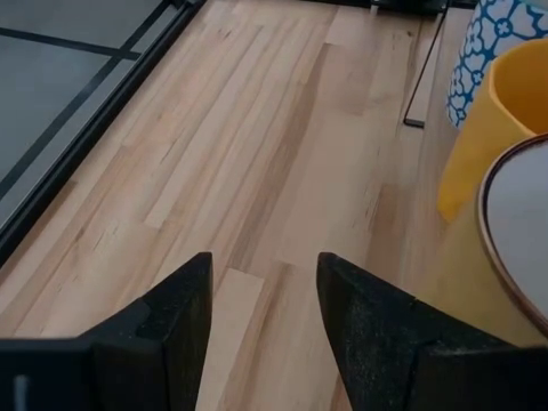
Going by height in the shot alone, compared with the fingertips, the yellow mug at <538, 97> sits higher.
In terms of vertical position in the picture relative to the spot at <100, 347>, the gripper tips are further up.
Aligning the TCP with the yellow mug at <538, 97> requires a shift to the right.
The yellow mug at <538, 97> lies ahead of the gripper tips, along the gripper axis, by 12.1 centimetres.
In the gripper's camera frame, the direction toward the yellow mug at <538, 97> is up.
